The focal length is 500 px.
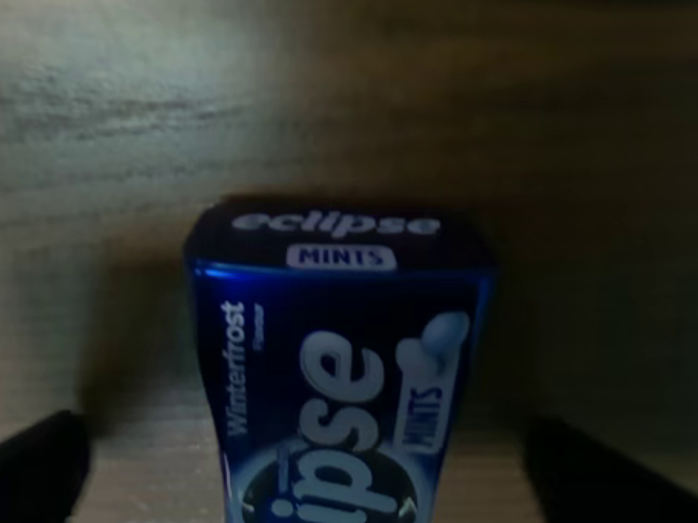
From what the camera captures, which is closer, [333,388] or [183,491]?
[333,388]

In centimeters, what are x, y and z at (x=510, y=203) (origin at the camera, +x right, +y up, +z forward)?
(2.5, 0.9, 8.0)

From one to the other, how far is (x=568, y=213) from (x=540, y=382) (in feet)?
0.11

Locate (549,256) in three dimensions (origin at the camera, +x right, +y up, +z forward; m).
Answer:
(0.032, 0.001, 0.084)

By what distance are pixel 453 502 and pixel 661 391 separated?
4.5 centimetres

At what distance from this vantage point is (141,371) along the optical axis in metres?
0.09

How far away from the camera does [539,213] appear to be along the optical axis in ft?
0.27

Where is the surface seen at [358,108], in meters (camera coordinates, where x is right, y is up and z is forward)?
(0.001, 0.022, 0.073)

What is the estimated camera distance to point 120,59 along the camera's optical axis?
0.07 meters

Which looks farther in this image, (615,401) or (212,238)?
(615,401)

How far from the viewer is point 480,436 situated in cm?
9.9

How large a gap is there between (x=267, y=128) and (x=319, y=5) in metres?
0.02

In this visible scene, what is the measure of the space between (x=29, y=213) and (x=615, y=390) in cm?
10.6

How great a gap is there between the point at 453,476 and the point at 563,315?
40 millimetres

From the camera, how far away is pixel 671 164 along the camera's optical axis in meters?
0.08

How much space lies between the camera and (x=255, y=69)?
0.225ft

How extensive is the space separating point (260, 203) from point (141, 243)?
0.066ft

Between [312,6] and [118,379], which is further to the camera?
[118,379]

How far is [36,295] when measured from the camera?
0.265ft

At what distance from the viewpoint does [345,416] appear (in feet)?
0.22

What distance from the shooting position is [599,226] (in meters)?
0.08
